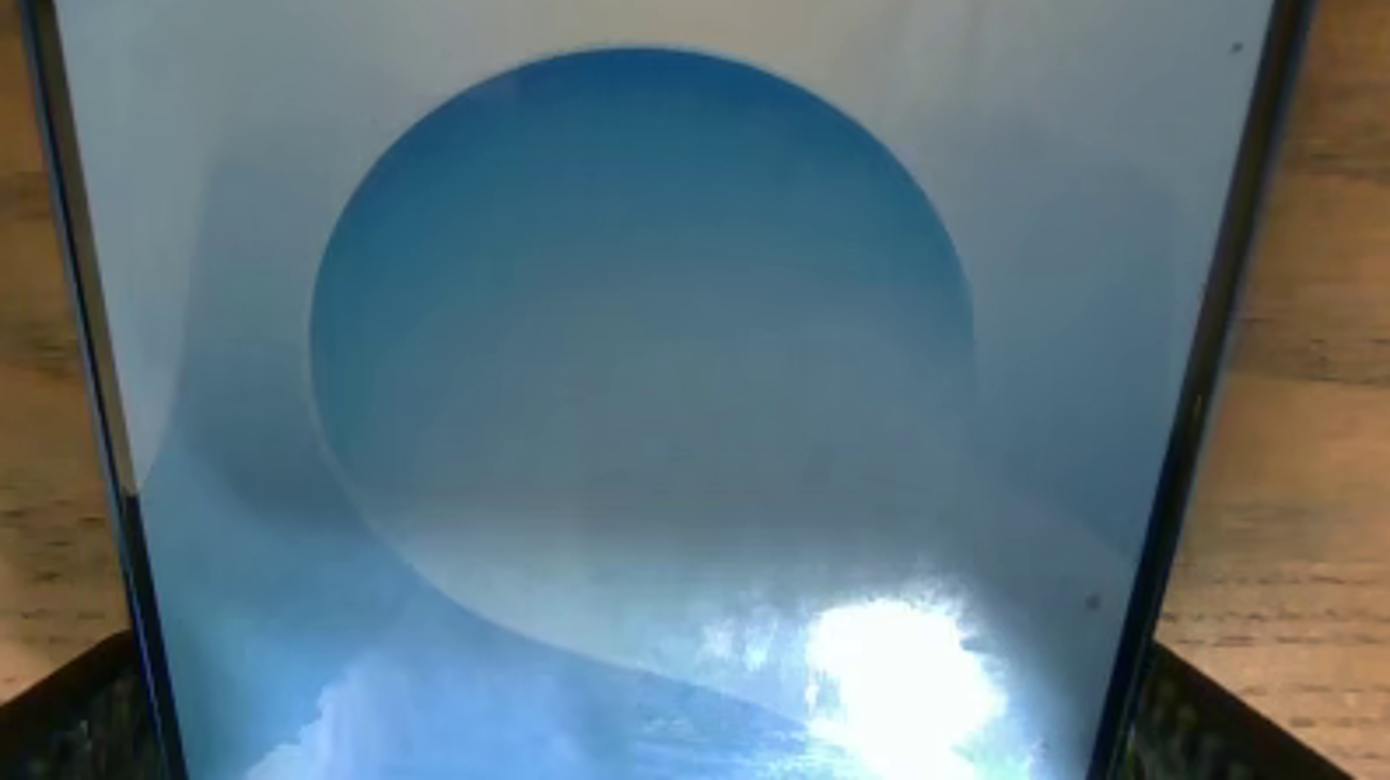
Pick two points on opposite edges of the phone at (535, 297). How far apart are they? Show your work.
True size: about 7.6 cm
Opposite edges: (78, 297), (1230, 297)
Apparent size = 1230 - 78 = 1152 px
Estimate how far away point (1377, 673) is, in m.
0.095
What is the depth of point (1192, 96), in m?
0.068
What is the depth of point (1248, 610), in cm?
9.3
